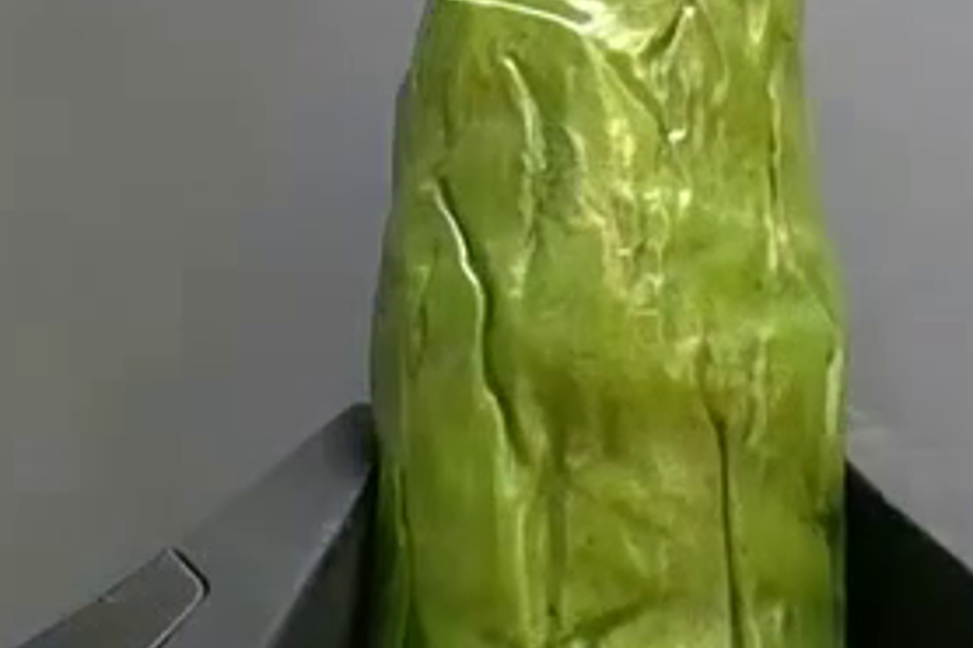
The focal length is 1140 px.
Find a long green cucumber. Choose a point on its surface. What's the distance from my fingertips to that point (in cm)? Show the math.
Where the fingertips would meet: at (635, 476), depth ≈ 10.9 cm
Long green cucumber: at (603, 281), depth ≈ 7.8 cm
Ahead = object depth - fingertip depth = 7.8 - 10.9 = -3.1 cm
Right of the fingertips ≈ -0.5 cm
Down from the fingertips ≈ -1.9 cm
Total distance = √(ahead² + right² + down²) = √((-3.1)² + (-0.5)² + (-1.9)²) = 3.7 cm
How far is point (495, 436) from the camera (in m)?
0.077
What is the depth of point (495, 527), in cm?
7.5
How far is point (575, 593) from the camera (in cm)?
7.4
